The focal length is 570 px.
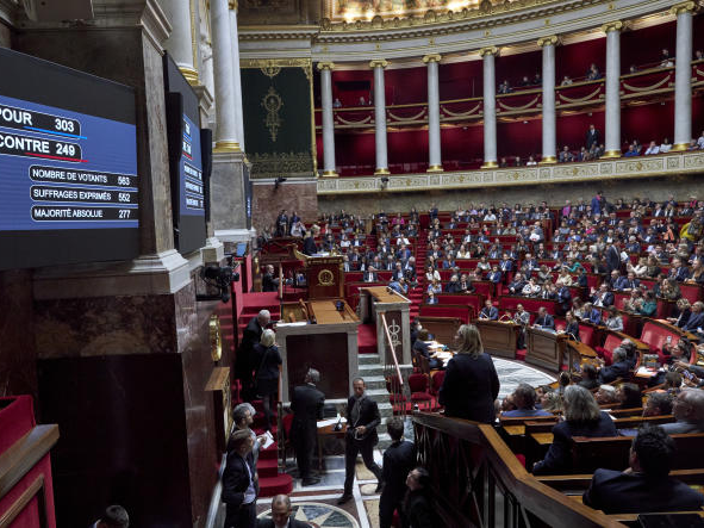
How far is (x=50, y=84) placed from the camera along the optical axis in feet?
9.66

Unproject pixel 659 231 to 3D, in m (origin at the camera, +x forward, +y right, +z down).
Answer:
(17.87, 9.56, -1.00)

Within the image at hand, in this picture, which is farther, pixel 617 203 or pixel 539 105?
pixel 539 105

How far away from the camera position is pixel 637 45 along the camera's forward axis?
26474 millimetres

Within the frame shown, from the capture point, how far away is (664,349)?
32.7 feet

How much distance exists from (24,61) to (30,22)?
98cm

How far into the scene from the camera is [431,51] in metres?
27.2

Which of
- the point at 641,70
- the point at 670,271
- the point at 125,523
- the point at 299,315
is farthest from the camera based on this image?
the point at 641,70

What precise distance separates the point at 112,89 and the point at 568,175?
23.7 m

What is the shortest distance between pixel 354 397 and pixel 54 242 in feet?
15.8

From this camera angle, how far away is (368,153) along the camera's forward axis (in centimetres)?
3215

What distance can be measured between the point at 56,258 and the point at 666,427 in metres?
4.10

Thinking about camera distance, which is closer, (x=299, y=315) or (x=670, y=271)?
(x=299, y=315)

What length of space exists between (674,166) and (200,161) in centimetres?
2111

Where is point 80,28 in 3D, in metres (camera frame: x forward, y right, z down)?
(3.57, -1.73, -1.50)

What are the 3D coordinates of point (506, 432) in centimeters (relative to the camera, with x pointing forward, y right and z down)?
(407, 110, 120)

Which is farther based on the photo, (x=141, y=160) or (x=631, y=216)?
(x=631, y=216)

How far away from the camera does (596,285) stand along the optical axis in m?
15.3

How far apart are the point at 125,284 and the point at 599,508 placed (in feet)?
9.91

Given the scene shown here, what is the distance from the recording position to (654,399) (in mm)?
5073

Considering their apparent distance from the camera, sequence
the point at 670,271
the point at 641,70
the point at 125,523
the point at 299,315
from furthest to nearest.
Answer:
1. the point at 641,70
2. the point at 670,271
3. the point at 299,315
4. the point at 125,523

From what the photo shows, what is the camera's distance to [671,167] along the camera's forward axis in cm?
2160

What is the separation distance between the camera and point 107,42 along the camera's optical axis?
3.62 metres
